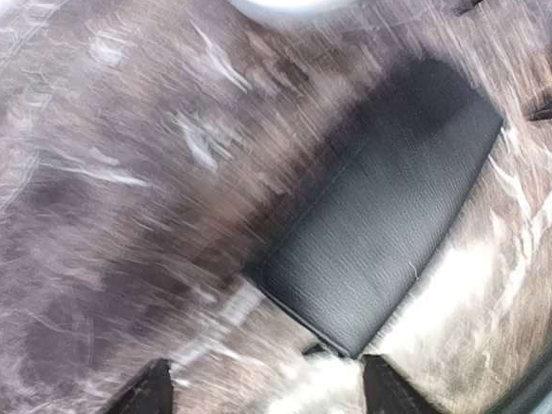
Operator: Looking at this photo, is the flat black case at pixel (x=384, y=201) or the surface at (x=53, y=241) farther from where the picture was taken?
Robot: the surface at (x=53, y=241)
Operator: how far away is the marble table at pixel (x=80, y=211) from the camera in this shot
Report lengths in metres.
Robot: roughly 0.237 m
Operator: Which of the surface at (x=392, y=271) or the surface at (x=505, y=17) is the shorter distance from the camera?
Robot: the surface at (x=392, y=271)
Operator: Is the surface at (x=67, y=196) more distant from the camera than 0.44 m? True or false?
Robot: false
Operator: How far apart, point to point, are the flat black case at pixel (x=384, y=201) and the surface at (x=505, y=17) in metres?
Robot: roughly 0.276 m
